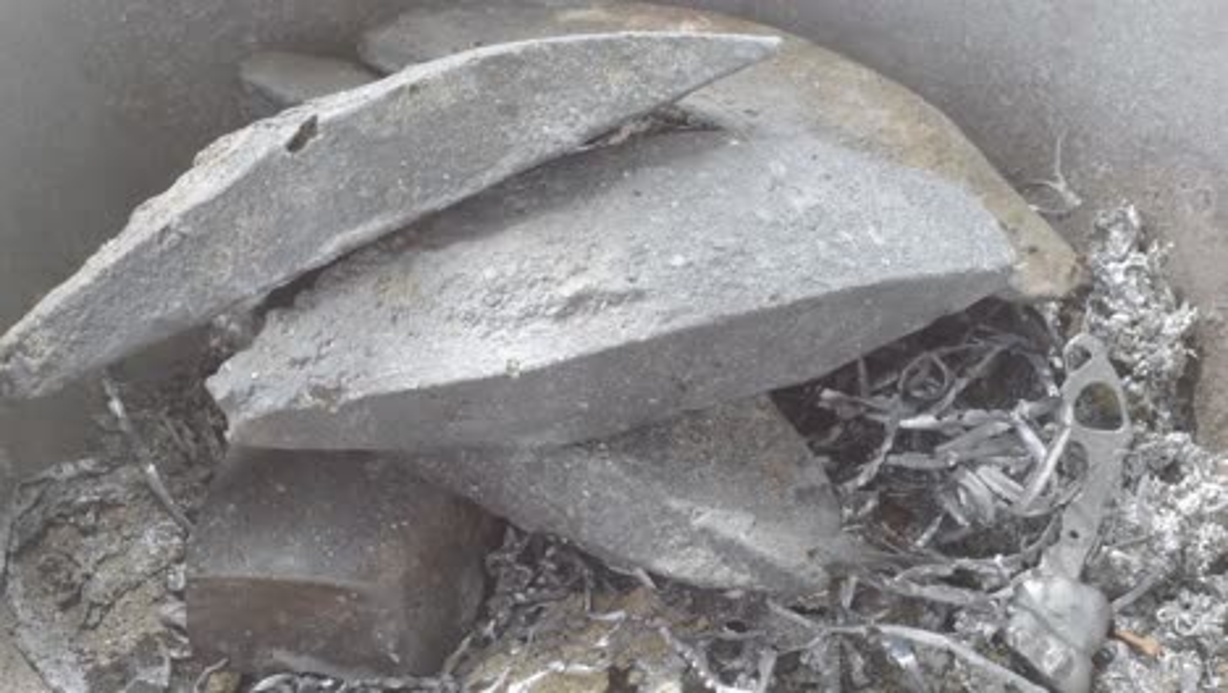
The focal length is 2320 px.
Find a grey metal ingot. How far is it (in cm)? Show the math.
Position in the image: (612, 297)
Edge pixels: (211, 384), (990, 219)
Size in pixels = sqrt((990 - 211)^2 + (384 - 219)^2) = 796 px
Actual size ≈ 34.0 cm
Depth = focal length * actual size / size in pixels = 2320 * 34.0 / 796 = 99.1 cm
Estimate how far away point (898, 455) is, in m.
1.095
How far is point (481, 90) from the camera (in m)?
0.993
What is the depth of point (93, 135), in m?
1.166
